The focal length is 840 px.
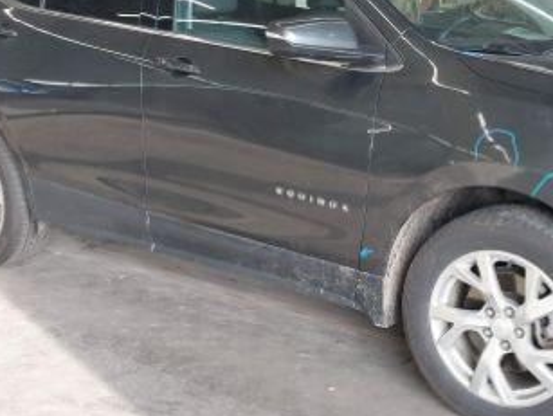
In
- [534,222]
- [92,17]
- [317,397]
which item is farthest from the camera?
[92,17]

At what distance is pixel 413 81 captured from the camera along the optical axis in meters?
2.64

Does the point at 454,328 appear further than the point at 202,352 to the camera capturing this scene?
No

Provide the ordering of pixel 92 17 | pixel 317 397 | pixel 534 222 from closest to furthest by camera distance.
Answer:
pixel 534 222 → pixel 317 397 → pixel 92 17

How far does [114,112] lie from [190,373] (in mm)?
1069

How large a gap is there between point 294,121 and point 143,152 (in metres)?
0.76

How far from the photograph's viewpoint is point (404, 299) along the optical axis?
9.19 ft

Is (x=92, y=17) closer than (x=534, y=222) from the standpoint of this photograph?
No

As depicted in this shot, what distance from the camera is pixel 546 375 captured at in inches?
99.5

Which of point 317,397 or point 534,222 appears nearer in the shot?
point 534,222

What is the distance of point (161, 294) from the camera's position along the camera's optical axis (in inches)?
151

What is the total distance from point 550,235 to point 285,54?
1.05 m

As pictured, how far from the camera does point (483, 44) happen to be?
9.10ft

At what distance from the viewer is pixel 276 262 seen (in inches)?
122

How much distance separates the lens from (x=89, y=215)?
368cm

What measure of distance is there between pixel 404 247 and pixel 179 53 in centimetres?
112

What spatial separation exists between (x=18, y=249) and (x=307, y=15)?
6.43 ft

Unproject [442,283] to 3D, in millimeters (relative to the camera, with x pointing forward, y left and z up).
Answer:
(2675, -530, -243)

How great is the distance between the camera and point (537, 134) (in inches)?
94.9

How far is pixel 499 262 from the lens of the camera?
2609 mm

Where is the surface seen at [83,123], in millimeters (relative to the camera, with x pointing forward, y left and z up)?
(3547, 776, 348)

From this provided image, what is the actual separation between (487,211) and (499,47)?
0.59 meters

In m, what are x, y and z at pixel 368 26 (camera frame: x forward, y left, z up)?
(2.74, -0.30, 0.60)
